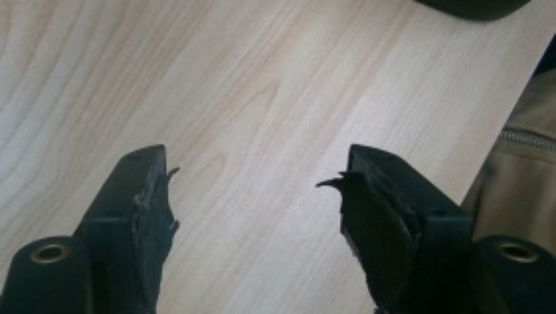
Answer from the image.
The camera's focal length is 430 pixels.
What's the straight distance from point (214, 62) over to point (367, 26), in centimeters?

about 9.0cm

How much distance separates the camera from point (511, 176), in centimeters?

about 29.5cm

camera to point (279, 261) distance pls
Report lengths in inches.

about 8.6in

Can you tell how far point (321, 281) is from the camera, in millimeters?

about 224mm

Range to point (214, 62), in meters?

about 0.221m

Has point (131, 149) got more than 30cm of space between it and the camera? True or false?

false

